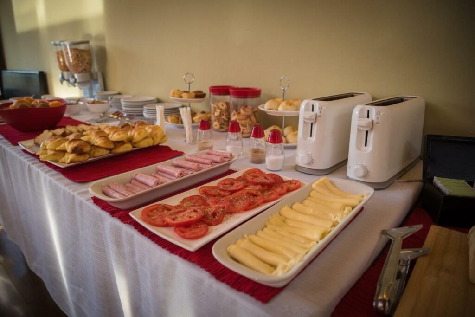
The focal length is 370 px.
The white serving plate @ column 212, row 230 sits 692 millimetres from the camera.
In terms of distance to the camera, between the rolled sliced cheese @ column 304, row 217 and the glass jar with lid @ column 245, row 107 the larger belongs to the glass jar with lid.
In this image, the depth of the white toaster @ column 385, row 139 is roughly 866 millimetres.
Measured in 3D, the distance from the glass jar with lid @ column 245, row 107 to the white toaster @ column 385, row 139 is 611 millimetres.
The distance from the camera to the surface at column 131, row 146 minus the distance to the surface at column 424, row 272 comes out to 606 millimetres.
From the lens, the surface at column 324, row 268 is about 607 millimetres away.
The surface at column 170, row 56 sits 1993 millimetres from the camera.
